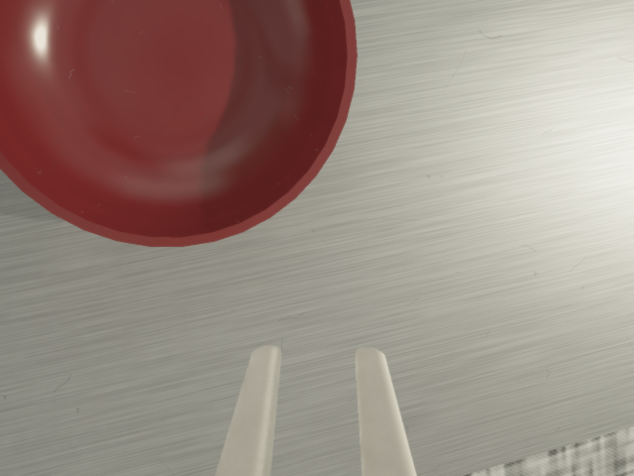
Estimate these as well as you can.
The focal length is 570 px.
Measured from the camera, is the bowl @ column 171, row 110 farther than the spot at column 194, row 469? Nope
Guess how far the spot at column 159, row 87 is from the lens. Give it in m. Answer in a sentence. The camera sees the spot at column 159, row 87 at a depth of 0.178 meters.
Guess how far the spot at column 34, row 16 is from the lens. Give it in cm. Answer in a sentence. The estimated depth of the spot at column 34, row 16 from the camera is 16.1 centimeters.
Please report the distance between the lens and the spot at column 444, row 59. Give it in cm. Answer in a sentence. The distance between the lens and the spot at column 444, row 59 is 19.9 centimeters.
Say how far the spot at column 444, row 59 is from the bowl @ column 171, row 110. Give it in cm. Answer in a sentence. Measured point to point, the spot at column 444, row 59 and the bowl @ column 171, row 110 are 9.5 centimeters apart.
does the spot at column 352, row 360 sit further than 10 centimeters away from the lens Yep
